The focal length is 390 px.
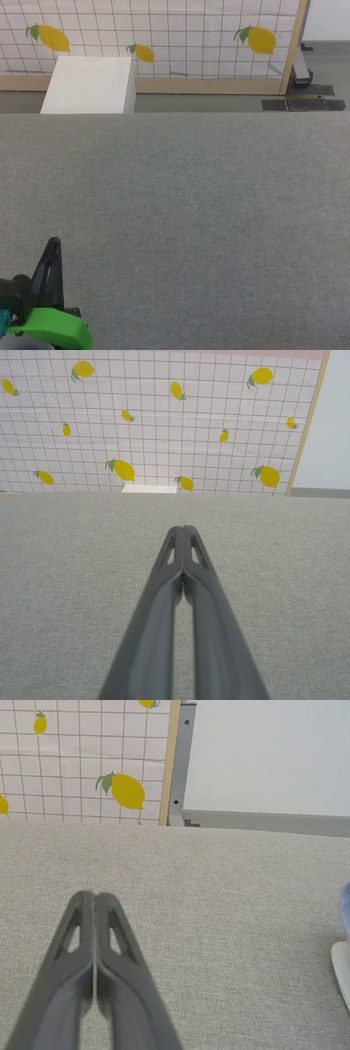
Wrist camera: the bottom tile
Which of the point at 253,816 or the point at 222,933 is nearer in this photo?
the point at 222,933

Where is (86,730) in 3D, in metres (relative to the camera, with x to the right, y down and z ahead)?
(-0.194, -0.324, 0.845)

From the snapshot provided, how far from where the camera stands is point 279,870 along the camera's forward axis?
408 millimetres

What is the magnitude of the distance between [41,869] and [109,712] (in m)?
0.592

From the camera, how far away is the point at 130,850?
1.337ft

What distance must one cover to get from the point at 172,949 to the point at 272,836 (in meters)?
0.251

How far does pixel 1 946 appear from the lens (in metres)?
0.261

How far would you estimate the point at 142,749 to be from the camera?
88.1 centimetres

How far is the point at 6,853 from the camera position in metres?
0.365

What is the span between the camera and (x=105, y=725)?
2.767 ft

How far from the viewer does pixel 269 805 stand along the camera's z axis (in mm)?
1189

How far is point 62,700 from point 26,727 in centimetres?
10.6

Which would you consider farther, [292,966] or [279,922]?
[279,922]

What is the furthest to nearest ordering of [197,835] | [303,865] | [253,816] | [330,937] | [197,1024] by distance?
[253,816] > [197,835] > [303,865] > [330,937] > [197,1024]

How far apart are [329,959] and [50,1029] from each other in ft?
0.917

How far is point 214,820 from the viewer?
3.955 feet

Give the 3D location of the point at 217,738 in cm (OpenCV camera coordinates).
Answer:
(10.8, -35.7, 106.8)

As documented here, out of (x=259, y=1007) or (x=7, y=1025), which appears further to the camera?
(x=259, y=1007)

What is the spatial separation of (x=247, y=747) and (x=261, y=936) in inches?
34.24

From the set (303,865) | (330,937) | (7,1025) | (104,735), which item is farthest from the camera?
(104,735)

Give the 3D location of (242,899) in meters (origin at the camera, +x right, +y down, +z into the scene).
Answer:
(0.055, 0.022, 0.353)

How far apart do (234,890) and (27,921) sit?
0.183 metres

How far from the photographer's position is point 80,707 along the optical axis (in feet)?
2.678
